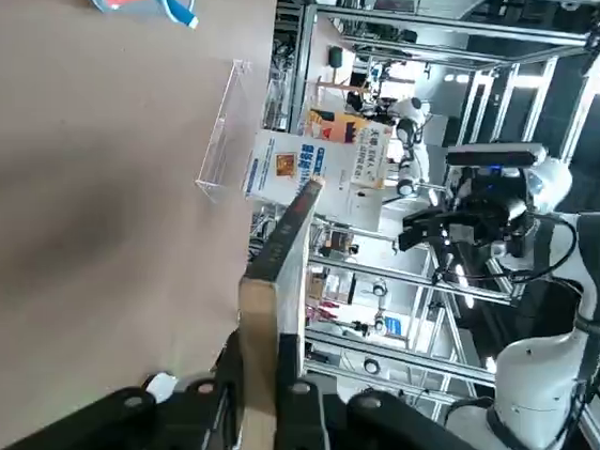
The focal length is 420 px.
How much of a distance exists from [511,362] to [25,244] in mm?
757

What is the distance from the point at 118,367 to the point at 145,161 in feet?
1.183

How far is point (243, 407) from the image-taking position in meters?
0.131

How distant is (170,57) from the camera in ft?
2.238

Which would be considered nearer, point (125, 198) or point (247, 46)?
point (125, 198)

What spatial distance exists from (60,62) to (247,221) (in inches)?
36.90

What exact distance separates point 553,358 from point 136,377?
73.5 centimetres

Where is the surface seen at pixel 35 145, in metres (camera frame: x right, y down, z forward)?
(-0.289, -0.086, 0.440)

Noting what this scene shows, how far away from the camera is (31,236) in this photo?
0.459m

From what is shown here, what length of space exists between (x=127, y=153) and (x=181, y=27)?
9.80 inches

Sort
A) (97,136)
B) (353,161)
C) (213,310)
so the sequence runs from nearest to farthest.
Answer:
1. (97,136)
2. (353,161)
3. (213,310)

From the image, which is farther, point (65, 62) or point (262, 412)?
point (65, 62)

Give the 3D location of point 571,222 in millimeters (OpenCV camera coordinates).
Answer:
(365, -3, 565)

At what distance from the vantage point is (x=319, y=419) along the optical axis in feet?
0.308

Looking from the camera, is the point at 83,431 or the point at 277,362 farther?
the point at 277,362

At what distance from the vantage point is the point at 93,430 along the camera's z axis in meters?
0.092

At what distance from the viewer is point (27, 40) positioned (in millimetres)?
402

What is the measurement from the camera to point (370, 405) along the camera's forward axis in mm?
103

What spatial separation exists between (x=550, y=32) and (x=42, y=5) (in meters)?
1.774

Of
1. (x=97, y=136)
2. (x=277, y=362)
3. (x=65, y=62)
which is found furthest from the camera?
(x=97, y=136)

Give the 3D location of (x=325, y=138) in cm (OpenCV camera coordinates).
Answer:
(6.1, -20.9, 100.3)

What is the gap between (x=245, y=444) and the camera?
134 mm

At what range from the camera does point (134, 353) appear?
0.762 meters
